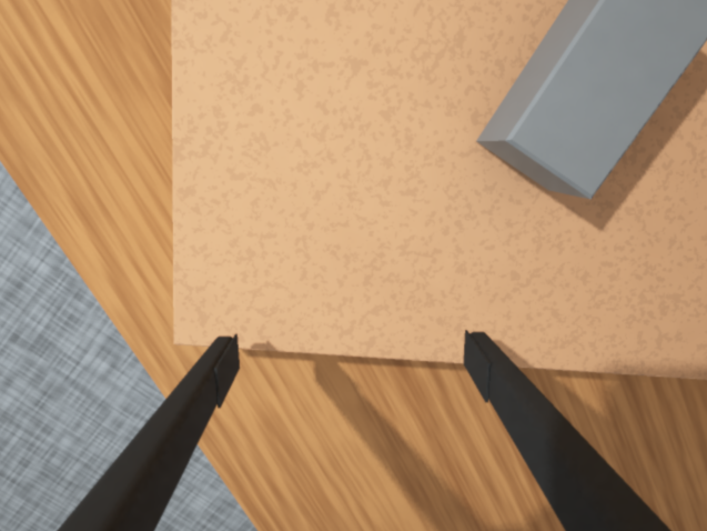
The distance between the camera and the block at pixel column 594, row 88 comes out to 0.12 meters.
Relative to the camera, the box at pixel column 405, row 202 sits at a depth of 0.16 meters.
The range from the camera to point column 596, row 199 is 0.16 meters.
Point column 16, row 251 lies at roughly 0.20 meters from the camera.
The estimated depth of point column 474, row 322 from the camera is 0.17 meters.
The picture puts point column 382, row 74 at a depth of 0.15 meters.
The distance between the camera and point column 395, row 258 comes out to 0.16 meters.
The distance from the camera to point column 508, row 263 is 0.17 meters.
